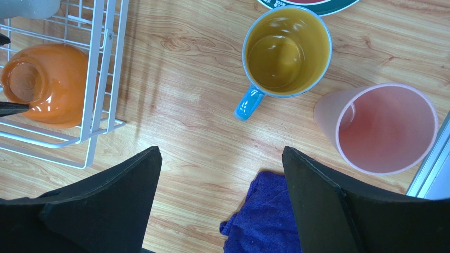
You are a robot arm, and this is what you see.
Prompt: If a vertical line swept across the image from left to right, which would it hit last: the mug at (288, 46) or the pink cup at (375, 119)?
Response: the pink cup

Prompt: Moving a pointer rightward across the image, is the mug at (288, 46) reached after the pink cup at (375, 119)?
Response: no

